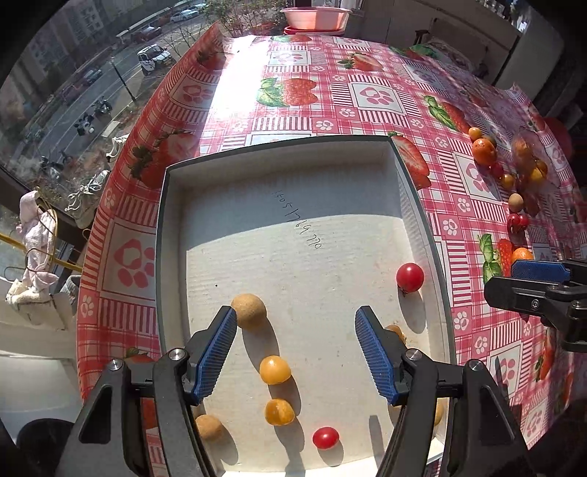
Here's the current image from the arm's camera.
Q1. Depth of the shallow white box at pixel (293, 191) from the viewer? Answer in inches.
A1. 7.6

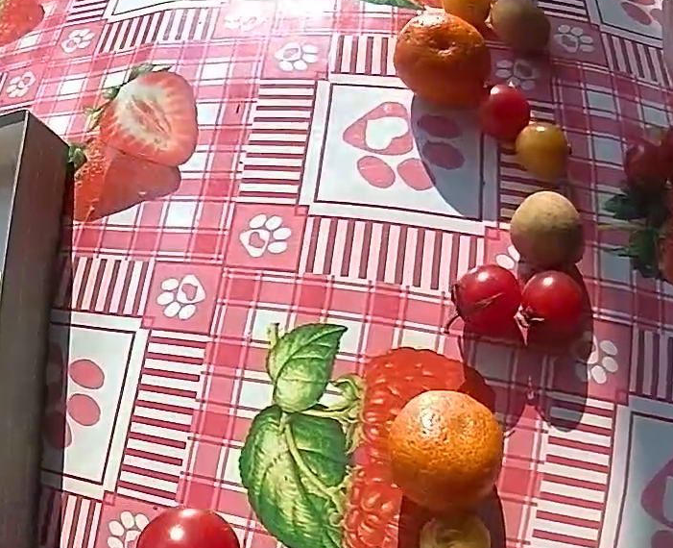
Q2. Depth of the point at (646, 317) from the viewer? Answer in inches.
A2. 7.9

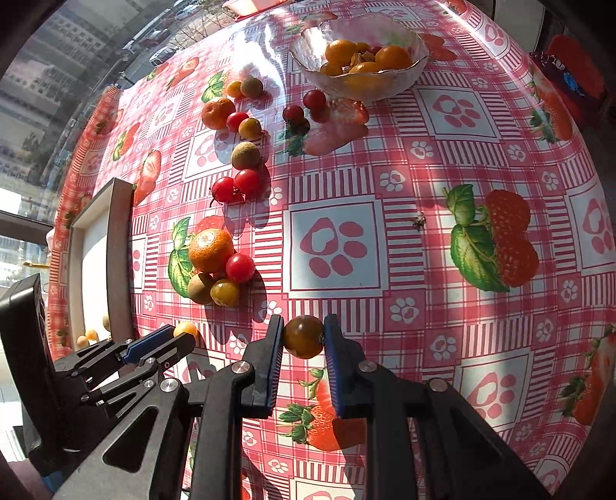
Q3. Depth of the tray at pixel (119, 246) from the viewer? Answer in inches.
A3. 9.3

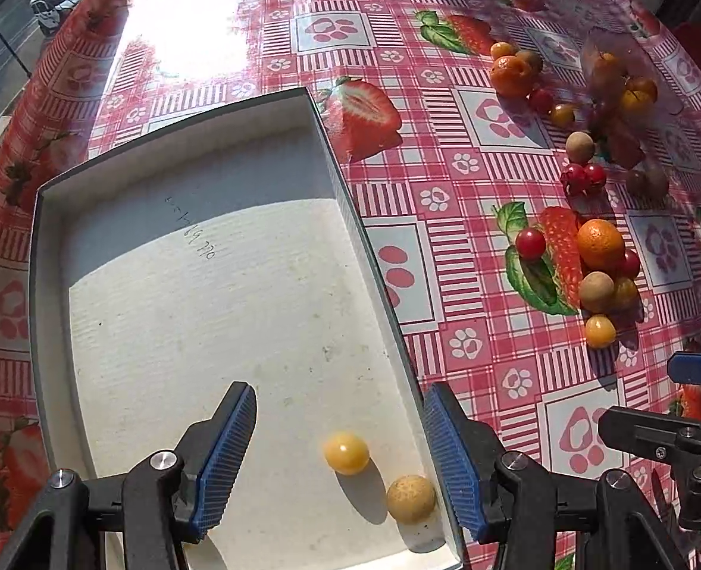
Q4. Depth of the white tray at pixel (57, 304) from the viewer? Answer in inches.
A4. 7.5

